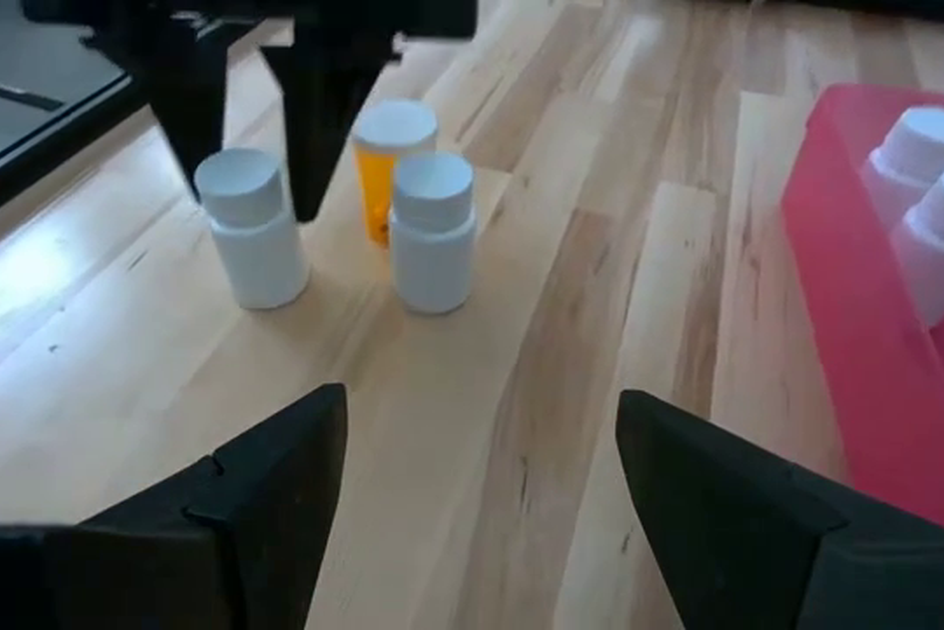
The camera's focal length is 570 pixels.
need to line up on the pale pill bottle seen at column 238, row 175, how much each way
Reply in plain English.
Shift 3.8 inches to the left and 1.2 inches up.
Along the approach direction, how far must the gripper still advance to reach the pale pill bottle seen at column 238, row 175? Reply in plain English.
The pale pill bottle seen at column 238, row 175 is 6.0 inches ahead.
